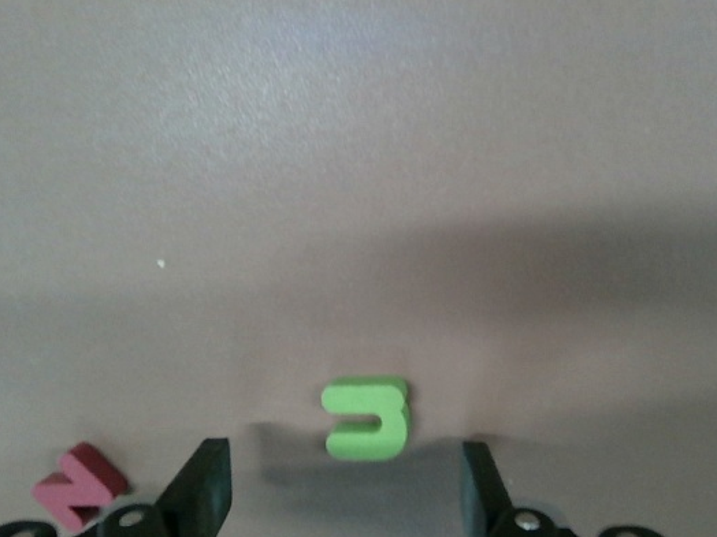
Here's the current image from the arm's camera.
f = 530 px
Please report the distance between the lens and the surface at (62, 131). Give it in inches. Answer in JSON.
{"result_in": 6.4}
How far does the surface at (646, 248) lie from the point of view of this shot? Give it in inches. Answer in JSON.
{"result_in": 5.3}
i need the depth for the surface at (100, 323)
Give it in inches. Answer in JSON.
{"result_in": 6.8}
What is the distance between the camera and the surface at (558, 226)? Give it in inches. Answer in JSON.
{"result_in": 5.5}
Check: the surface at (630, 219) nearer than 3 in to camera? Answer in JSON.
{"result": false}
